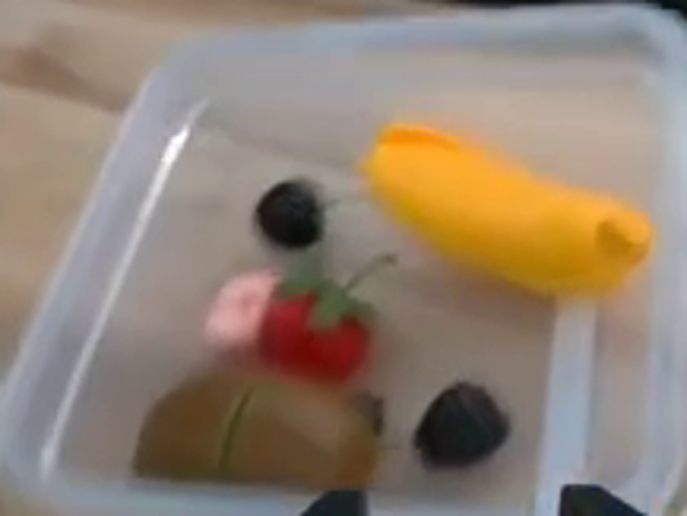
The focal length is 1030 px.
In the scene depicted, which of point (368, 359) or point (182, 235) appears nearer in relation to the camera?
point (368, 359)

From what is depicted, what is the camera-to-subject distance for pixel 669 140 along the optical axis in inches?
10.33

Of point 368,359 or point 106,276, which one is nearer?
point 106,276

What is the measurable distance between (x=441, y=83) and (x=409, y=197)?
0.043m

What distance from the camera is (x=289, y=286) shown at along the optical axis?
31.1cm

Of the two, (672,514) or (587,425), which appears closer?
(672,514)

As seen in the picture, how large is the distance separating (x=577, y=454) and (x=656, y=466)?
0.053 metres

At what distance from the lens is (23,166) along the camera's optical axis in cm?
43.5

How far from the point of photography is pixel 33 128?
17.76 inches

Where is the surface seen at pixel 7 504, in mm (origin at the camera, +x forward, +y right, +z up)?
(325, -107, -79)

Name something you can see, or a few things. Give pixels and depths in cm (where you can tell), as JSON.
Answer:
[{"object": "red berry", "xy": [315, 327], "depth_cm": 29.7}, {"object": "tupperware", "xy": [375, 273]}, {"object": "brown ball", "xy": [248, 428], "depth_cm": 26.2}]

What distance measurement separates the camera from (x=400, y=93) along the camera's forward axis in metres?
0.345

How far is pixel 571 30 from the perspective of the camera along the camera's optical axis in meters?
0.298

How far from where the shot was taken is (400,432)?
0.304 metres

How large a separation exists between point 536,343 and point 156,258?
0.478ft

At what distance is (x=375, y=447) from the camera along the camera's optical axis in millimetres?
271

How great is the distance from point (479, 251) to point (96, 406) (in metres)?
0.137

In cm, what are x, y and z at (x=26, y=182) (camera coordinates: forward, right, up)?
(42.8, -12.9, 3.0)
